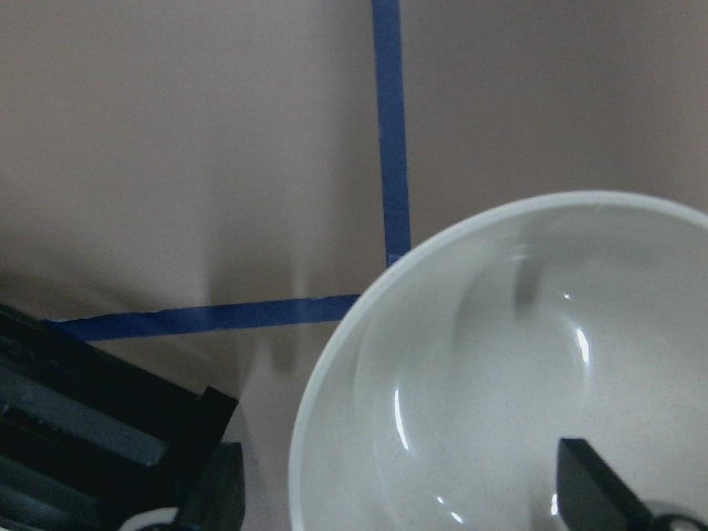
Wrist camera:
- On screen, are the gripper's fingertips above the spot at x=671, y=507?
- Yes.
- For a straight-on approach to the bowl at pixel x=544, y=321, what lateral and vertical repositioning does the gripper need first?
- The offset is 0.058 m right and 0.033 m up.
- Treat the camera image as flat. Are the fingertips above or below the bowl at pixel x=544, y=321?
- The fingertips appear below the bowl at pixel x=544, y=321 in the camera image.
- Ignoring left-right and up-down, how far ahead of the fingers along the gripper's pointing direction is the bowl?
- Around 0.037 m forward.
